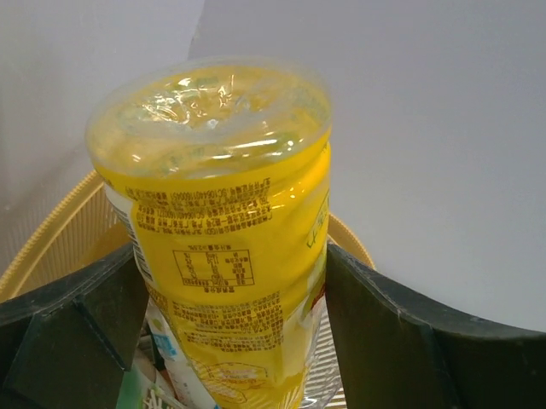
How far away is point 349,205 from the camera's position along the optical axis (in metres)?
0.614

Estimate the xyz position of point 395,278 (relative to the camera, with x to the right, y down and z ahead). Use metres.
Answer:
(0.228, 0.139, 0.710)

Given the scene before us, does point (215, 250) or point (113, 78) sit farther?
point (113, 78)

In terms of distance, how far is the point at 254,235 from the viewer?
0.304 ft

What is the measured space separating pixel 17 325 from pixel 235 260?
0.049 metres

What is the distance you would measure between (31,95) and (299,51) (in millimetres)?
314

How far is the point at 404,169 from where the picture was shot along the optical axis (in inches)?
21.07

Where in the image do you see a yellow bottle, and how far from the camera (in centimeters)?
[222,231], 9.0 centimeters

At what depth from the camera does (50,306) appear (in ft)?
0.254

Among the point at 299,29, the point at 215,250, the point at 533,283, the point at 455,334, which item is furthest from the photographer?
the point at 533,283

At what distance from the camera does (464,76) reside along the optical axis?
420 millimetres

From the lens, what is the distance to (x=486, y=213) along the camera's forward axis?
1.798 feet

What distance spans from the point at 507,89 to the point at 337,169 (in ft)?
0.748

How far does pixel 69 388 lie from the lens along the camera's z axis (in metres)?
0.081

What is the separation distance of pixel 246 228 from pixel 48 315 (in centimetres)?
4.7

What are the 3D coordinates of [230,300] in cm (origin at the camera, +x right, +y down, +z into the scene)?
(-1.2, 2.7, 10.3)

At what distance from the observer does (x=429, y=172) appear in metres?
0.527

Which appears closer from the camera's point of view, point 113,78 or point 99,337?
point 99,337
